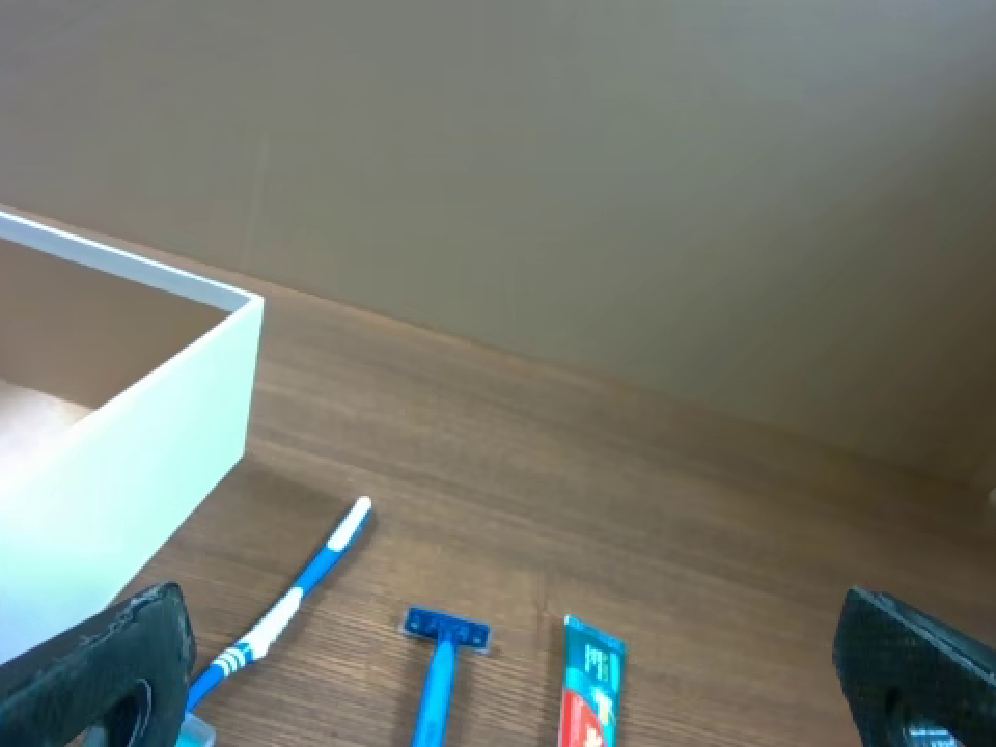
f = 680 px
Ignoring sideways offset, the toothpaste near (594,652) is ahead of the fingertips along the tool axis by 169 mm.
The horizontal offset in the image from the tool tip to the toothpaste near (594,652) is 30 mm right.
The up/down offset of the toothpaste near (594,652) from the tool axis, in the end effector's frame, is 189 mm down.
